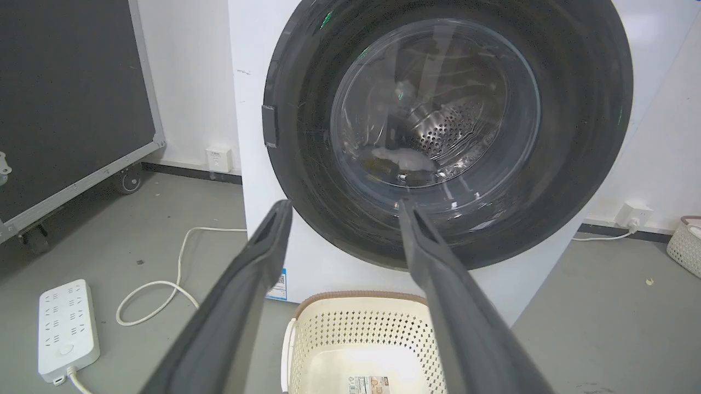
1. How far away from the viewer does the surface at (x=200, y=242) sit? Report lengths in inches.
32.8
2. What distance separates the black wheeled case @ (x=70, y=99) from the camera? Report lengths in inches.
26.9
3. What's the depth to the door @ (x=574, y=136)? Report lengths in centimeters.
34.2
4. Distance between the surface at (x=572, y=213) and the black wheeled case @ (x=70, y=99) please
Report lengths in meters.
1.154
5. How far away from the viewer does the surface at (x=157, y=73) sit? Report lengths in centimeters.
95.7
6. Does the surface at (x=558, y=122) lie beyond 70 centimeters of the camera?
no
